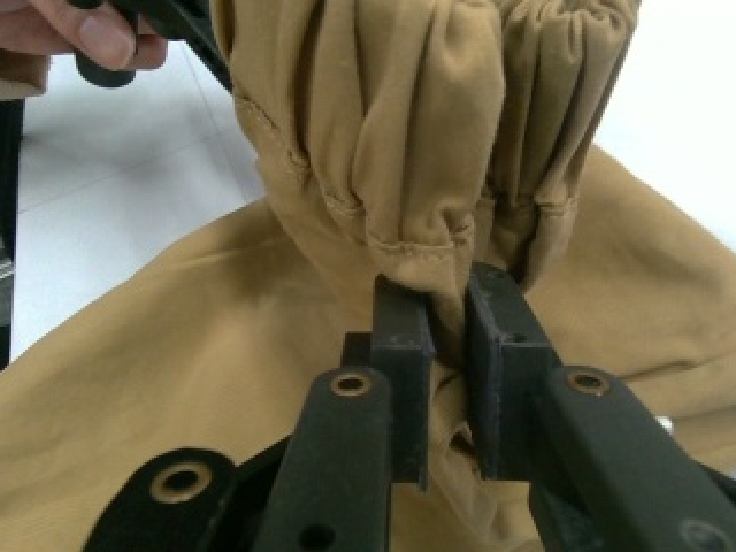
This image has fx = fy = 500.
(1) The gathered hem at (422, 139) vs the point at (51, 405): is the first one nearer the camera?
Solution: yes
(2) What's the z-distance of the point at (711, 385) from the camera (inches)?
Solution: around 5.2 inches
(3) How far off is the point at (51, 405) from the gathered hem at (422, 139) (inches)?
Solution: around 6.2 inches
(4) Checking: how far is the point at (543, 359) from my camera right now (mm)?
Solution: around 74 millimetres
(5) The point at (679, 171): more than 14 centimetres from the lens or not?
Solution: yes
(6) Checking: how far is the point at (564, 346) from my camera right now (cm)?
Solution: around 16.0 centimetres
